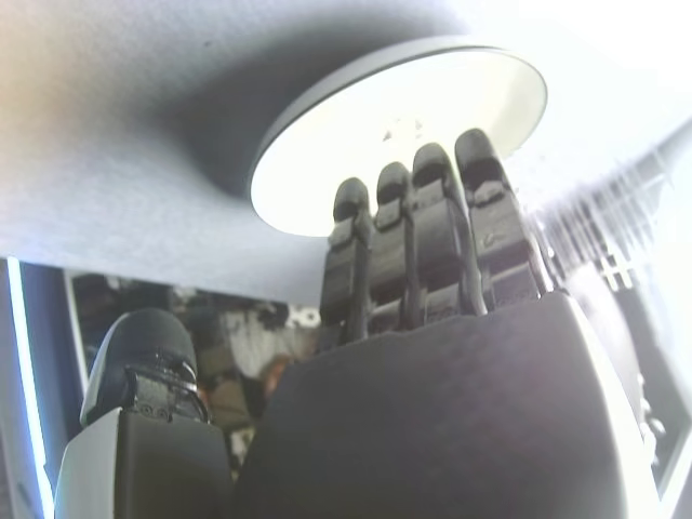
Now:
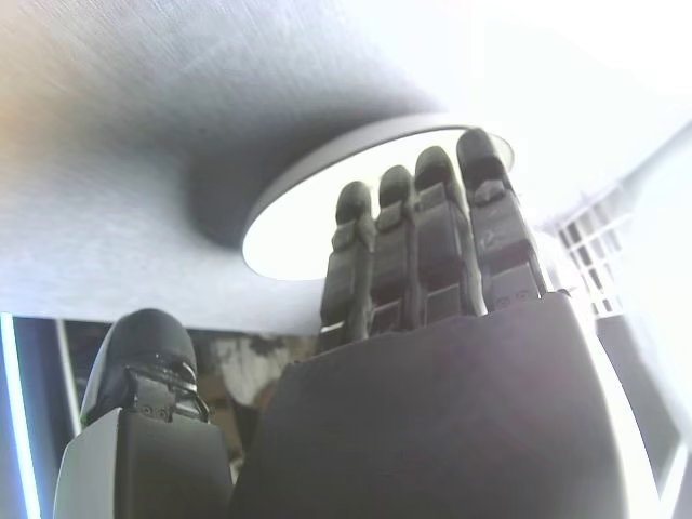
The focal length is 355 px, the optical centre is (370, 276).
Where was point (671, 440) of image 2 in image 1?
[682, 423]
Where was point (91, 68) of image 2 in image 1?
out of view
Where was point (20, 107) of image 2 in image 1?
out of view
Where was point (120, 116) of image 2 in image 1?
[117, 21]
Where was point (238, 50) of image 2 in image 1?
out of view
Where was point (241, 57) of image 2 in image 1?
out of view
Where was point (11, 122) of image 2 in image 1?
out of view
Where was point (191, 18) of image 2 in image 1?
out of view
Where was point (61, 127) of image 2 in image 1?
[53, 31]
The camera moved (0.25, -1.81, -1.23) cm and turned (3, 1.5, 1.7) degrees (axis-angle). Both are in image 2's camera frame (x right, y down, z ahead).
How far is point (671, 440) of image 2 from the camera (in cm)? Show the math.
In image 1: (682, 423)
Lens distortion: small
With the camera's turn undone = (682, 423) rotated by (-3, -1.5, -1.7) degrees = (677, 432)
Parallax in y = 432 - 440 = -8 px, too small to triangulate
Estimated depth ≈ 63.5 cm
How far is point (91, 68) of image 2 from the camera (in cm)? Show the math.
In image 1: out of view, so can't triangulate
Estimated depth ≈ 11.6 cm
